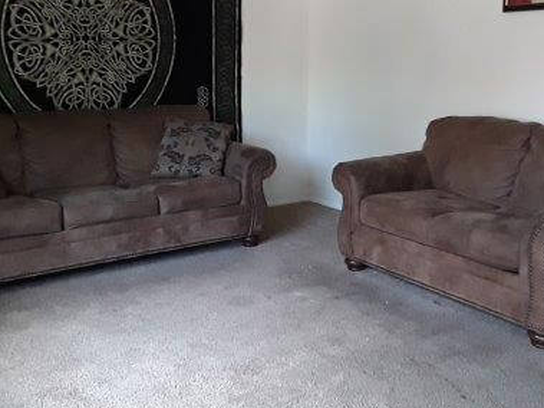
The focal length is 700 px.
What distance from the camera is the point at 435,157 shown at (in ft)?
13.7

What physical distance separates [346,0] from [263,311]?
276cm

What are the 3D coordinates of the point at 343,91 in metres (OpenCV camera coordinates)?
(0.55, -0.87, 5.38)

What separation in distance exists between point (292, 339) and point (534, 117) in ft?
6.55

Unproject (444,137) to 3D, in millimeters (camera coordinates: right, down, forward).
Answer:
(1030, -399, 4174)

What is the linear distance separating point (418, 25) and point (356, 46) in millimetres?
650

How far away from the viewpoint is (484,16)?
13.8 feet

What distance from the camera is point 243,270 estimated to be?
13.4 feet

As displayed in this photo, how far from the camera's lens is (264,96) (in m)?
5.48

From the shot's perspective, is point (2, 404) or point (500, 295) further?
point (500, 295)

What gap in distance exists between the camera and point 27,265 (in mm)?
3763

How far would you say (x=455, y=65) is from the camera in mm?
4437

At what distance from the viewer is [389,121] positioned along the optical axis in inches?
197

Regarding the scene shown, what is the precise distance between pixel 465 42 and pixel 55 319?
288 centimetres

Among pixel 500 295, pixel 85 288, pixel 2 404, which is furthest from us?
pixel 85 288

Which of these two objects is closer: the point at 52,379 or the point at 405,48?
the point at 52,379

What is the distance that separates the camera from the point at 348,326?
10.8 ft

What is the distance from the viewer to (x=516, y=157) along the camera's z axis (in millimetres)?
3762

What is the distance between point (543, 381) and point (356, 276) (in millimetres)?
1426

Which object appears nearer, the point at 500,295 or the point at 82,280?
the point at 500,295

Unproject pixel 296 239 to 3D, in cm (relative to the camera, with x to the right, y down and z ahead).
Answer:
(17, 24, 474)

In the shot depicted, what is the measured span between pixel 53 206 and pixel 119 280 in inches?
21.2

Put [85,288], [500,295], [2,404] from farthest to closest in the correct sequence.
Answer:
[85,288], [500,295], [2,404]
